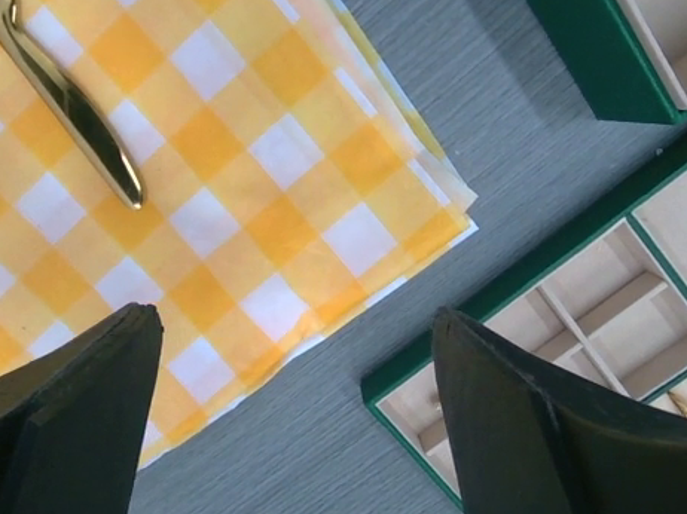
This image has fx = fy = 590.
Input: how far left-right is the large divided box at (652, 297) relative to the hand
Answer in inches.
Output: Looks like 7 in to the right.
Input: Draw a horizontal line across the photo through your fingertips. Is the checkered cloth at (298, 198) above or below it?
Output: In the photo, the checkered cloth at (298, 198) is above the fingertips.
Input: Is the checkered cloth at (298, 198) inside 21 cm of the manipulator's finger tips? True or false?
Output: True
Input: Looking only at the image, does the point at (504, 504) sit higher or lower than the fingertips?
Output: In the image, the point at (504, 504) appears lower than the fingertips.
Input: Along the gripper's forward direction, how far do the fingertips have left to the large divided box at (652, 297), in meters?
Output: Something like 0.08 m.
